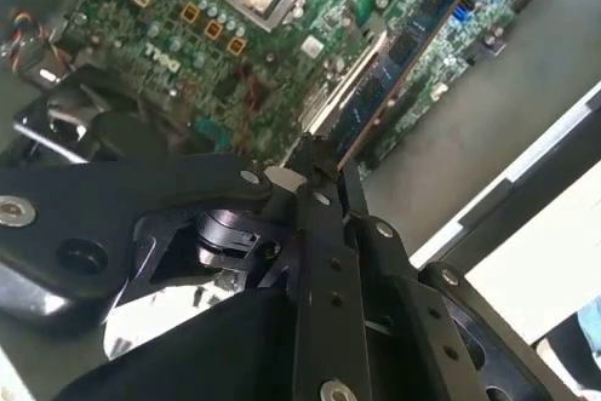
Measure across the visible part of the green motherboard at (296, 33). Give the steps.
Real size ≈ 30.2 cm
Edge pixels: (64, 33), (501, 33)
Size in pixels = 501 − 64 = 437 px
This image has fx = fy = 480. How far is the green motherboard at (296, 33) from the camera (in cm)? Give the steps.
Depth = focal length × real size / size in pixels = 480 × 30.2 / 437 = 33.2 cm
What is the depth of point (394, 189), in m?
0.352
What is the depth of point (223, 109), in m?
0.363
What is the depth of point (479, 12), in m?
0.329
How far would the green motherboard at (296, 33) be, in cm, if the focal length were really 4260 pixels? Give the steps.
Depth = focal length × real size / size in pixels = 4260 × 30.2 / 437 = 294.4 cm
